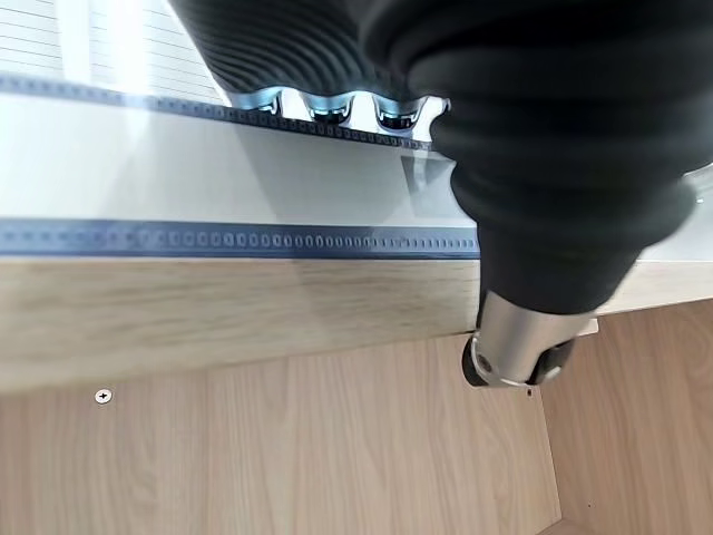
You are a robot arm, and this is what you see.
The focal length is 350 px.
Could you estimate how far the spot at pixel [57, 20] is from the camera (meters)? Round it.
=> 0.11m
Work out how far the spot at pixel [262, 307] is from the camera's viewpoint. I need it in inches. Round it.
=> 4in
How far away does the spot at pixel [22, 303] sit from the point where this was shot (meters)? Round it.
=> 0.07m
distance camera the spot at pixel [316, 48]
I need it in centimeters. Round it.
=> 8cm
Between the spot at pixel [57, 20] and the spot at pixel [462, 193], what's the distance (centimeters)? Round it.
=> 14cm
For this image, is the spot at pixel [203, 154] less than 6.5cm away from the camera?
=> No
